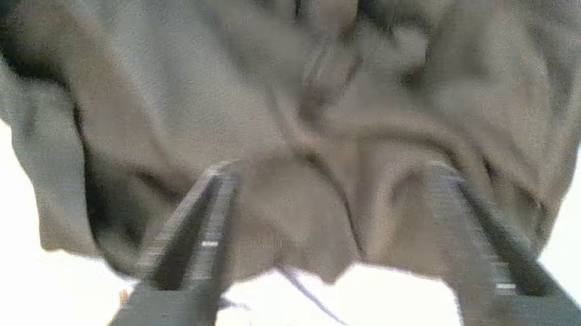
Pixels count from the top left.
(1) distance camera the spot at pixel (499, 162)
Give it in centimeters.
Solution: ~25.5 cm
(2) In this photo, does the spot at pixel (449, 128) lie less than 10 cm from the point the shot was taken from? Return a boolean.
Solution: False
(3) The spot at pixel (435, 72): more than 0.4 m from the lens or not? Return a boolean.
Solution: False
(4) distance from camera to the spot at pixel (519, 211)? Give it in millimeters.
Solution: ~268 mm
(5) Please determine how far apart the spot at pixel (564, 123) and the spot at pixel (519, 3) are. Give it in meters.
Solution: ~0.083 m
